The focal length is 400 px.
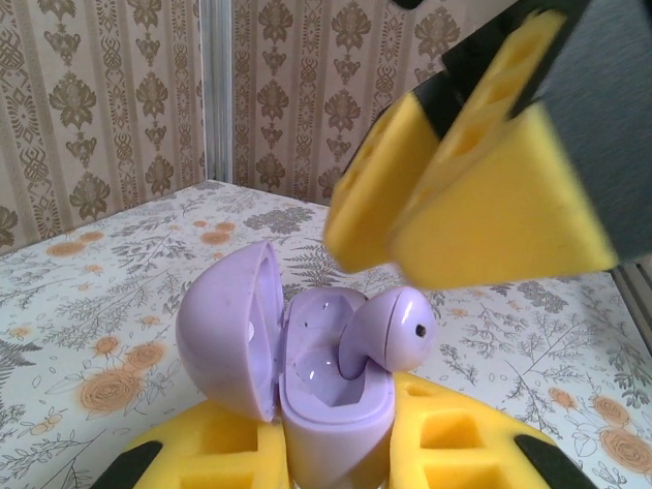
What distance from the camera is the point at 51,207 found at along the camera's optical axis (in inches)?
21.78

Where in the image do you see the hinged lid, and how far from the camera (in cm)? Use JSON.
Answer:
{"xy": [228, 328], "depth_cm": 6.6}

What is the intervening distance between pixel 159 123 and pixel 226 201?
17.7 cm

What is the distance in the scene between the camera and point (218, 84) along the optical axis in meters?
0.770

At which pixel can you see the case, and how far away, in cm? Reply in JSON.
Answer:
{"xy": [332, 416], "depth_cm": 6.9}

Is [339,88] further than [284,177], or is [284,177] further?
[284,177]

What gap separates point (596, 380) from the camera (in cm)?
36.7

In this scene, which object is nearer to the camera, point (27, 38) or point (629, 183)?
point (629, 183)

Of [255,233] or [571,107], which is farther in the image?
[255,233]

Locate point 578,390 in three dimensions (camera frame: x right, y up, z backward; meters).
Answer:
(0.225, -0.130, -0.353)

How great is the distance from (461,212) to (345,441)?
0.047 meters

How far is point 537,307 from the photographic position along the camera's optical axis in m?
0.475

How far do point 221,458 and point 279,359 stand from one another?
0.067ft

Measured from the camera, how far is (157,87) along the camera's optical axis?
67.2 cm

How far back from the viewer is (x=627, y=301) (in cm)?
50.7

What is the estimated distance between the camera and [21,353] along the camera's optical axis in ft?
1.102

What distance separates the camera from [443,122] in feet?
0.457

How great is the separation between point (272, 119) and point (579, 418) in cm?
66.9

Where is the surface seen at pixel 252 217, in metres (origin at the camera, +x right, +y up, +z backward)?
(-0.117, 0.043, -0.646)
